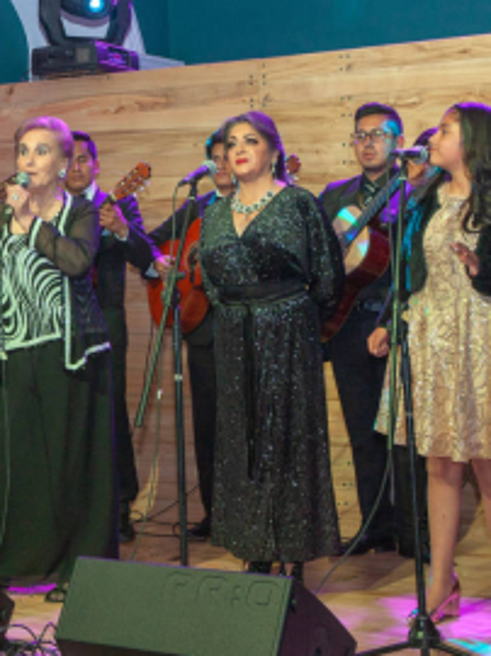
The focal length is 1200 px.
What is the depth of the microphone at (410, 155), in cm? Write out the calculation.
Edge pixels: (392, 153), (429, 154)
Actual size parallel to the image plane ~ 9.6 cm
Apparent size = sqrt((429 - 392)**2 + (154 - 153)**2) = 37 px
Depth = focal length * actual size / apparent size = 1200 * 9.6 / 37 = 311.4 cm
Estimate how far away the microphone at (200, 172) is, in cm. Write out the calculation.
Edge pixels: (179, 186), (214, 161)
Actual size parallel to the image plane ~ 11.8 cm
Apparent size = sqrt((214 - 179)**2 + (186 - 161)**2) = 43 px
Depth = focal length * actual size / apparent size = 1200 * 11.8 / 43 = 329.3 cm
